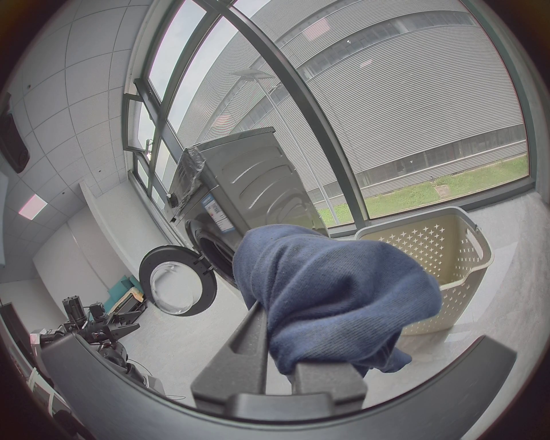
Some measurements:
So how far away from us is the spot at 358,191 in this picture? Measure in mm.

842

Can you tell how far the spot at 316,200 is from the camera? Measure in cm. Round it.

107

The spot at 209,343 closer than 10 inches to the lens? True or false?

false

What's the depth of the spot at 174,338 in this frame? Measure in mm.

947

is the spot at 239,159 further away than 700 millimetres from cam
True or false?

false

